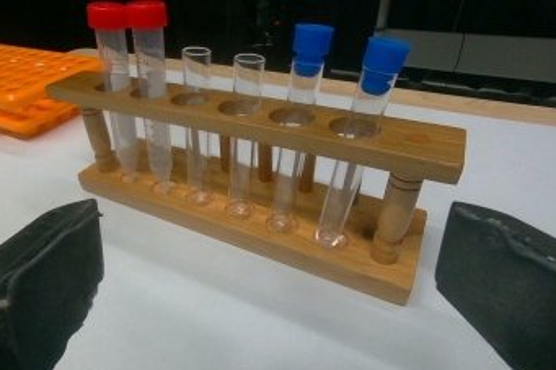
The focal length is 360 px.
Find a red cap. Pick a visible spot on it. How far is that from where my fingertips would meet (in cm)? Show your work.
Where the fingertips would meet: at (260, 215), depth ≈ 11.2 cm
Red cap: at (147, 17), depth ≈ 18.1 cm
Forward = object depth - fingertip depth = 18.1 - 11.2 = 6.9 cm
Right of the fingertips ≈ -5.2 cm
Down from the fingertips ≈ -9.8 cm
Straight-line distance = sqrt(forward^2 + right^2 + down^2) = sqrt(6.9^2 + (-5.2)^2 + (-9.8)^2) = 13.1 cm
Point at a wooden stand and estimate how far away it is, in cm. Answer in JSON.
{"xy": [416, 150], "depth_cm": 14.2}
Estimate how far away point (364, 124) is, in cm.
15.6
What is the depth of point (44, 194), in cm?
28.2
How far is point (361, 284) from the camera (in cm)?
18.9
